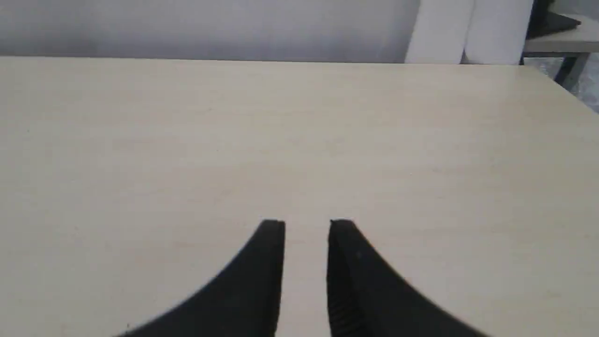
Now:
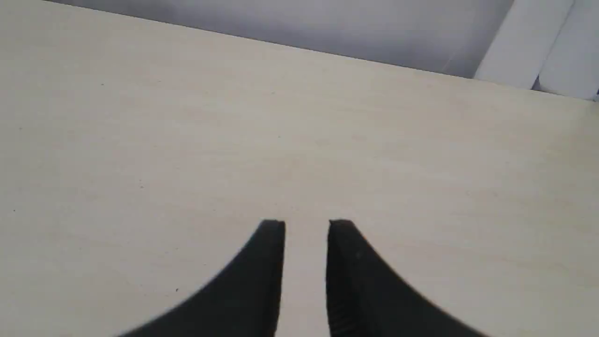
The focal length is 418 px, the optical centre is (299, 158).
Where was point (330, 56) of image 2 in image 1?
[263, 63]
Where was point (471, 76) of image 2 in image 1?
[403, 60]
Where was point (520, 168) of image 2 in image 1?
[458, 140]
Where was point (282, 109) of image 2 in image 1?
[221, 124]
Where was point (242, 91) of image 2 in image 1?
[178, 113]
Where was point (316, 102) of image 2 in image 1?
[254, 111]
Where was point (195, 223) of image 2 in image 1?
[142, 255]
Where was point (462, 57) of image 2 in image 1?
[391, 44]
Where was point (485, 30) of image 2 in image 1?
[406, 14]
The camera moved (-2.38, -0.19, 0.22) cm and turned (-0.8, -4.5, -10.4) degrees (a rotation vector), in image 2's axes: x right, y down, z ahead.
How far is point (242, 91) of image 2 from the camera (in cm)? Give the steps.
Same point in image 1: (178, 113)
Lens distortion: small
With the camera's turn undone = (178, 113) rotated by (0.8, 4.5, 10.4) degrees = (223, 90)
Shift in x = 223 - 242 = -19 px
Pixels from centre = 223 - 299 = -76 px
Depth = (focal length * move right - pixels from centre * move ahead) / shift = (418 * (-2.38) - (-76) * 0.22) / (-19) = (-994.84 - (-16.72)) / (-19) = -978.12 / (-19) = 51.5 cm
